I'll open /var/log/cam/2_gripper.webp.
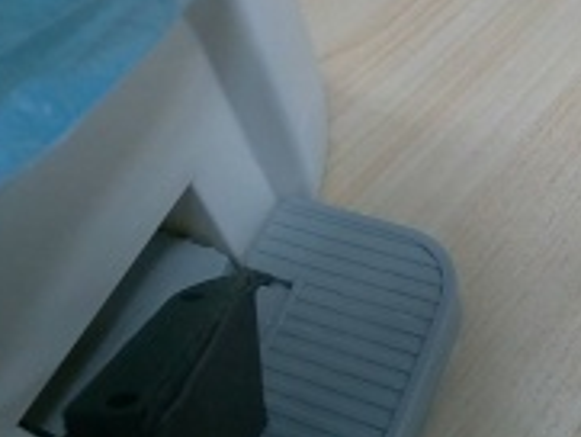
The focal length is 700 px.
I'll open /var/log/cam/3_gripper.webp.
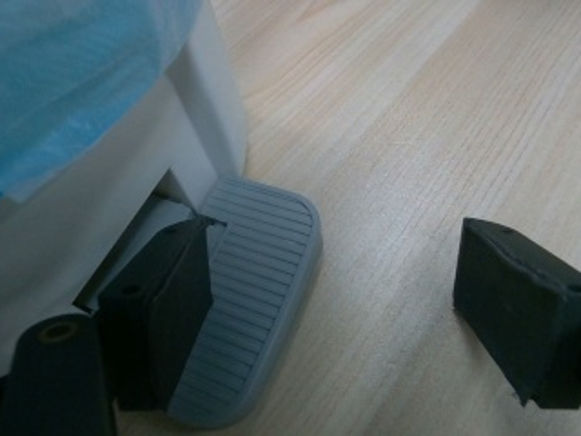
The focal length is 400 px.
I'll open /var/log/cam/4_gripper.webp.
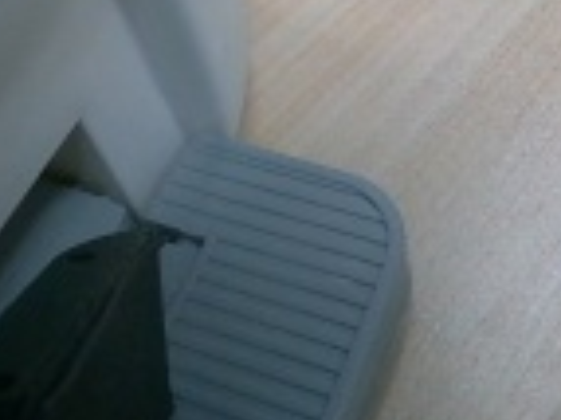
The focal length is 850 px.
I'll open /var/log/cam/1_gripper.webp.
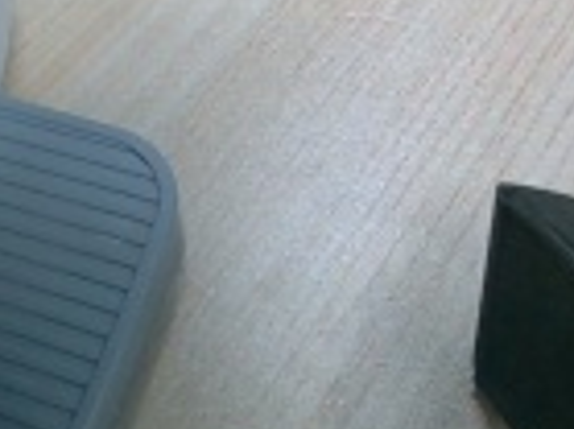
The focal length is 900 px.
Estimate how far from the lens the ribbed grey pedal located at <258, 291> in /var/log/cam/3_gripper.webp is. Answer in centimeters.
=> It's 11.1 cm away.
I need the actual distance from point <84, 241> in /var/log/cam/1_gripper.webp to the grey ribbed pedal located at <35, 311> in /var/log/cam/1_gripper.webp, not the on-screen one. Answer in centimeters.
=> Best guess: 1.1 cm.
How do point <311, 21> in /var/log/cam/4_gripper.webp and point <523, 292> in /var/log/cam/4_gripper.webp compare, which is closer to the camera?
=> Point <523, 292> in /var/log/cam/4_gripper.webp is the nearer one.
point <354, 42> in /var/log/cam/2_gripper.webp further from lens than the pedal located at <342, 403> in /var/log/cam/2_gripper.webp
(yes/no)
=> Yes
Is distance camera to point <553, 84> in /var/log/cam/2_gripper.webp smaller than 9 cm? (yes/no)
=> No
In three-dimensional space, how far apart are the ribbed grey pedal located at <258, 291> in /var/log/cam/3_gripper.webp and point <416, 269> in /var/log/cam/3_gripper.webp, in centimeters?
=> I get 4.7 cm.
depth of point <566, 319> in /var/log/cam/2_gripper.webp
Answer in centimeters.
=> It's roughly 11.5 cm from the lens.
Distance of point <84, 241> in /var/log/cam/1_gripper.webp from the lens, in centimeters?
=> Roughly 11.5 cm.
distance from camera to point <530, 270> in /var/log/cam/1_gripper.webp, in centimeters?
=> That's 9.0 cm.
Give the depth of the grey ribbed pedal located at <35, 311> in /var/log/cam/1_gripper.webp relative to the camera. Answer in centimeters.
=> 11.1 cm from the camera.
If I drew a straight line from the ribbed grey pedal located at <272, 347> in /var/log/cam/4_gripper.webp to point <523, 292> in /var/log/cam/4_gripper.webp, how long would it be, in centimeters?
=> It's about 3.7 cm.
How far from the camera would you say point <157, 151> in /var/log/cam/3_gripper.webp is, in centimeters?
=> Approximately 9.9 cm.
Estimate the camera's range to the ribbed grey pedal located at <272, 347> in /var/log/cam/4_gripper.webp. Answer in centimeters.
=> It's 11.4 cm away.
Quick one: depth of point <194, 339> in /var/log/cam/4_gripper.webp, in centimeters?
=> About 11.7 cm.
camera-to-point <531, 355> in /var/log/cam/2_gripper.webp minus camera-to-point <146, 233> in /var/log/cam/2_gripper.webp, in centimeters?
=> Approximately 2.0 cm.
